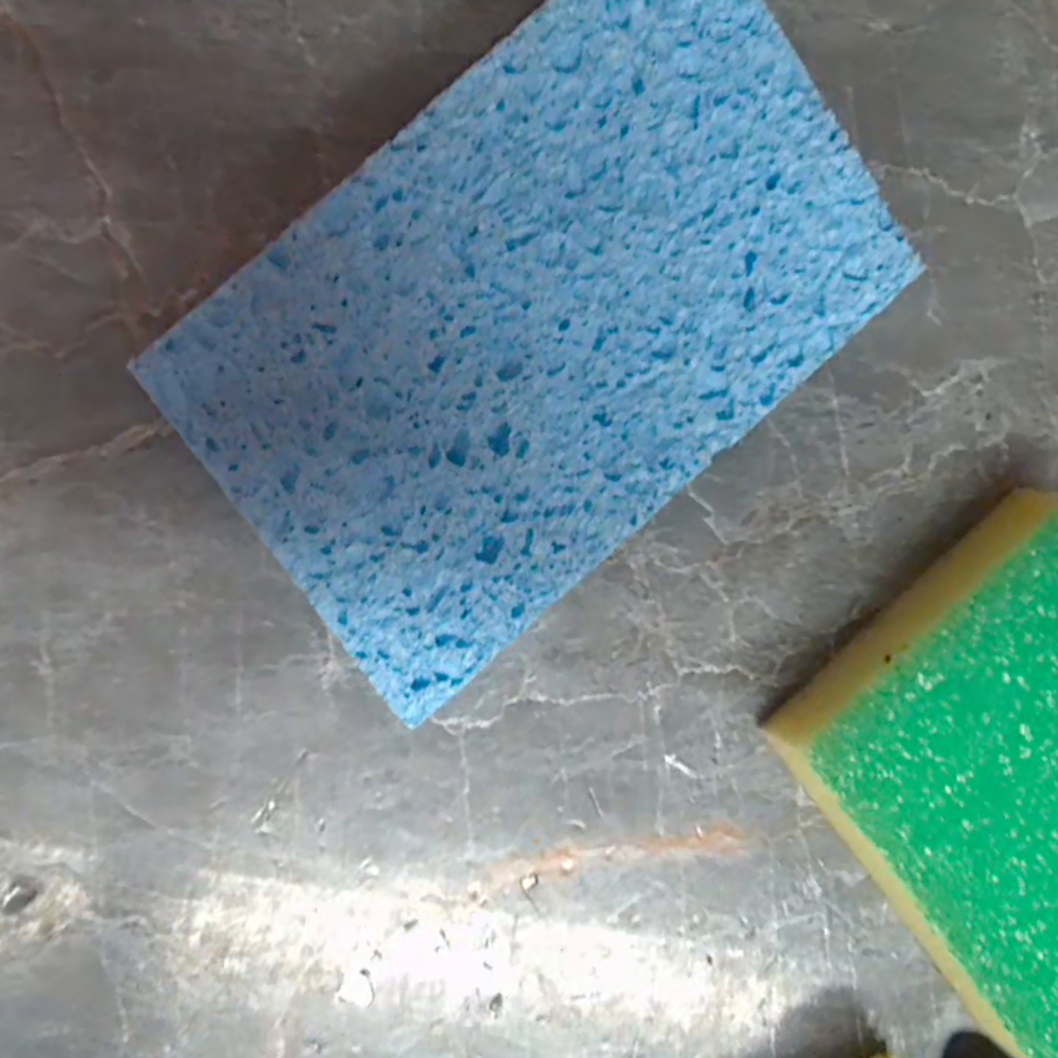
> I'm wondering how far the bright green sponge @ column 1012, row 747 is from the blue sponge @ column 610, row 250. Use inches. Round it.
4 inches.
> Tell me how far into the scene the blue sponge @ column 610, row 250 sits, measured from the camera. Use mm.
170 millimeters.
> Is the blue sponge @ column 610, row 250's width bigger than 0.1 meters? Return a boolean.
False
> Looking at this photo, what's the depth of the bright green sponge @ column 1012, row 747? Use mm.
182 millimeters.
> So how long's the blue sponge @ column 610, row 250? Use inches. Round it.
5 inches.
